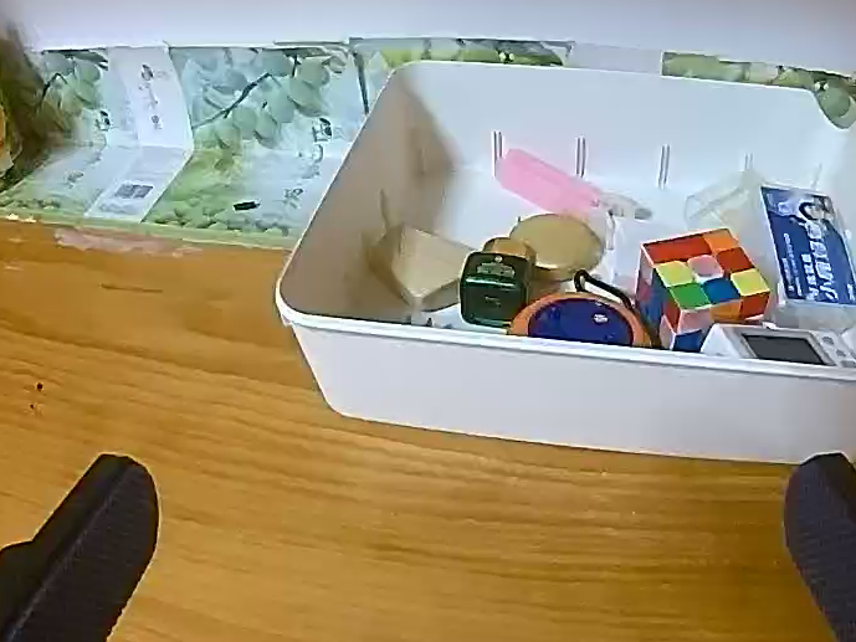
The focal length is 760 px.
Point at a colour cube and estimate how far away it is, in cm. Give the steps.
Pixel: (698, 280)
Edge pixels: (642, 312), (748, 256)
Apparent size = √((748 - 642)² + (312 - 256)²) = 120 px
Physical size ≈ 6.5 cm
Distance = focal length × physical size / apparent size = 760 × 6.5 / 120 = 41.2 cm
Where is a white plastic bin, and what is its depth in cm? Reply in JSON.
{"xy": [650, 139], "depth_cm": 50.7}
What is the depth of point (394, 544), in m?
0.34
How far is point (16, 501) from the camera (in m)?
0.35
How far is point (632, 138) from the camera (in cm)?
51.0
